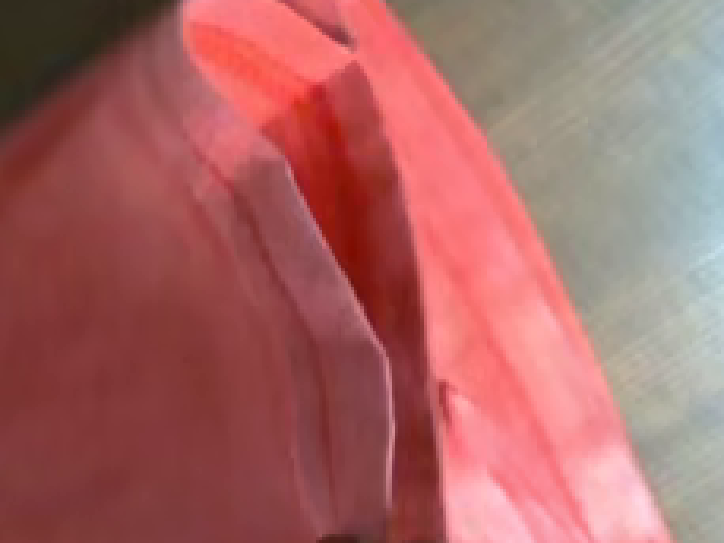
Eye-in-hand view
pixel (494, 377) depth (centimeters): 21.4
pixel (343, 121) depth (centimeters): 19.6
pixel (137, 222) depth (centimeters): 20.0
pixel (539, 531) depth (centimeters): 22.7
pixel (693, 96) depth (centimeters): 19.9
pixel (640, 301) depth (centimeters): 21.5
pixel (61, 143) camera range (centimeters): 20.0
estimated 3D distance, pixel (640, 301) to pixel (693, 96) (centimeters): 4.4
